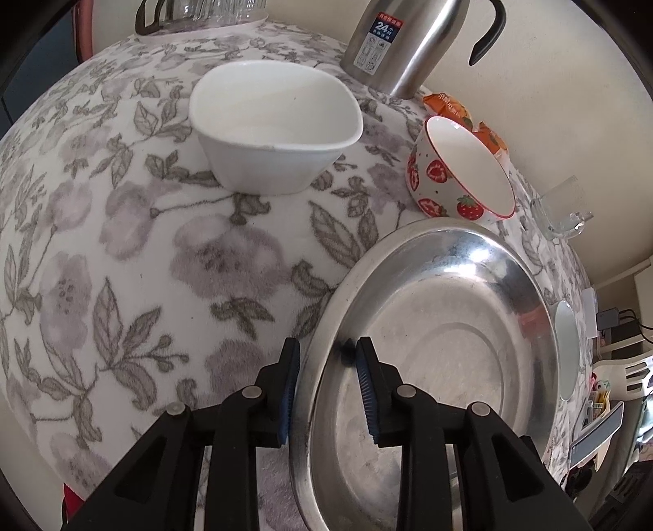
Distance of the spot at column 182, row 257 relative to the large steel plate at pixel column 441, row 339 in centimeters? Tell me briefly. Somewhere around 17 centimetres.
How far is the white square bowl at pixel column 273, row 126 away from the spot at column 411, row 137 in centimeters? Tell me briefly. Estimated: 15 centimetres.
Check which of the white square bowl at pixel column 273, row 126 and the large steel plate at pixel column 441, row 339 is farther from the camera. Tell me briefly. Probably the white square bowl.
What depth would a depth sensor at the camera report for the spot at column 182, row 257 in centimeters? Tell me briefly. The spot at column 182, row 257 sits about 14 centimetres away.
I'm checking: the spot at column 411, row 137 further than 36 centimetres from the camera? no
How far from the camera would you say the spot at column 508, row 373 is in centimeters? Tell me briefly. Estimated at 16 centimetres.
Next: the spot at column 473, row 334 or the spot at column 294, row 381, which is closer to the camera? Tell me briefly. Pretty sure it's the spot at column 294, row 381.
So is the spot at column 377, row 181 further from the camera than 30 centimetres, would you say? no
